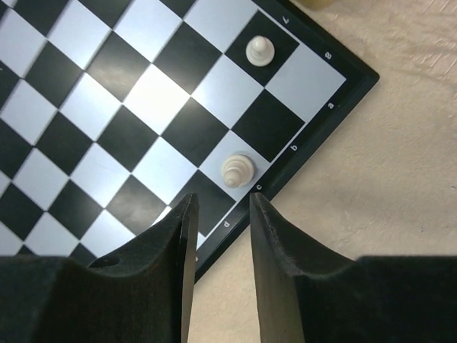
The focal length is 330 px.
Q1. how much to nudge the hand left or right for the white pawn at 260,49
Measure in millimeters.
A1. 20 millimeters right.

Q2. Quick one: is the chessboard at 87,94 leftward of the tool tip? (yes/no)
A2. Yes.

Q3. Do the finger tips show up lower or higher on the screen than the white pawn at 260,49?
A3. Lower.

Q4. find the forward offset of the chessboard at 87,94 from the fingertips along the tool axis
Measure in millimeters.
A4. 85 millimeters.

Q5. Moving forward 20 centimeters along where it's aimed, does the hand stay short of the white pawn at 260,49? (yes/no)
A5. No.

